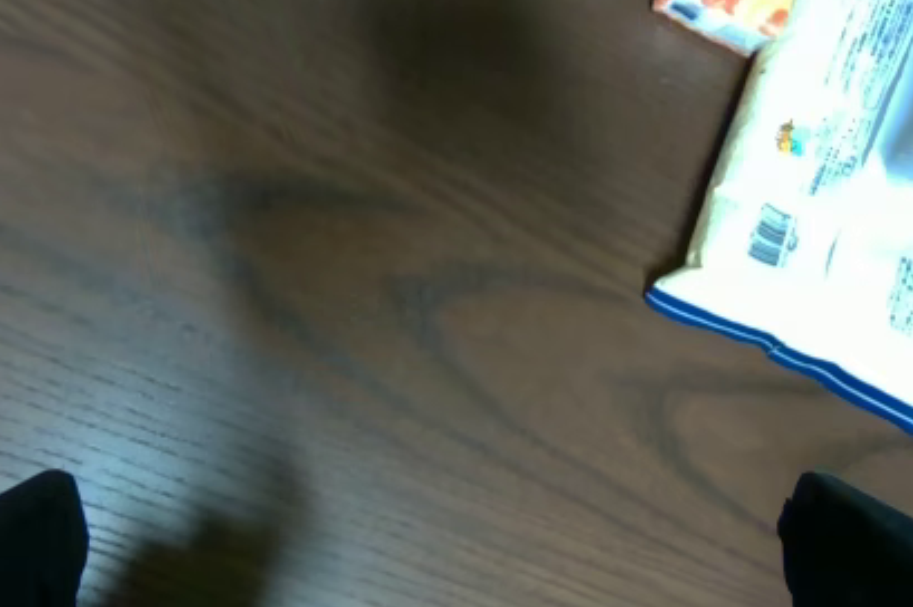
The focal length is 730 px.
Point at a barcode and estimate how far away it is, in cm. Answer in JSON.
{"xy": [775, 224], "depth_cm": 29.6}
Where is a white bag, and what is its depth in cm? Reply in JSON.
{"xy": [831, 273], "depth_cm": 29.3}
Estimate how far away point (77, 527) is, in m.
0.097
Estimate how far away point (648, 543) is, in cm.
30.8
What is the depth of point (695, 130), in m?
0.326
